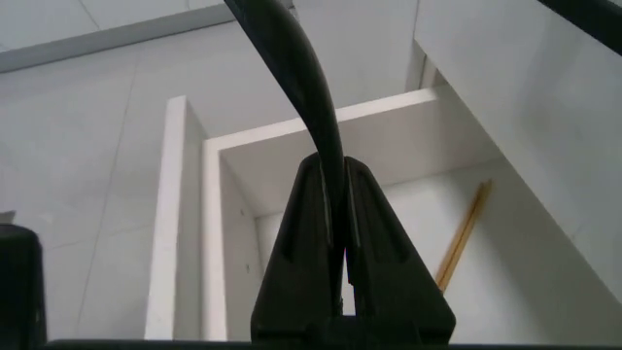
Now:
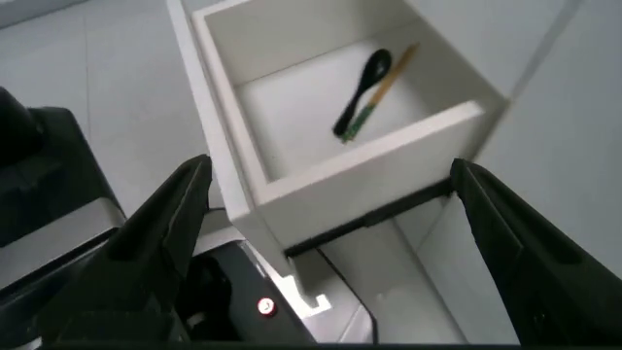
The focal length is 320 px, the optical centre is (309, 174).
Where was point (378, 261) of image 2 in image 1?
out of view
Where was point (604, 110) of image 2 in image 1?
out of view
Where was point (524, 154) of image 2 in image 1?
out of view
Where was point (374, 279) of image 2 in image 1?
out of view
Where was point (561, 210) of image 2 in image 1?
out of view
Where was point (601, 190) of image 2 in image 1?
out of view
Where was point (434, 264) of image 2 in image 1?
out of view
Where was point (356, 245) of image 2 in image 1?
out of view
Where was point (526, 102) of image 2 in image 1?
out of view
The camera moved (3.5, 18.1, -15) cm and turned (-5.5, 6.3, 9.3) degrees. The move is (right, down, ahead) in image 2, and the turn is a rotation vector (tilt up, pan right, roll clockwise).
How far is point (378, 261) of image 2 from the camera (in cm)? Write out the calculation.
Same point in image 1: out of view, so can't triangulate
Depth ≈ 81.2 cm
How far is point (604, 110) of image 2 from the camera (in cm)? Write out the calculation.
Same point in image 1: out of view, so can't triangulate
Depth ≈ 18.7 cm
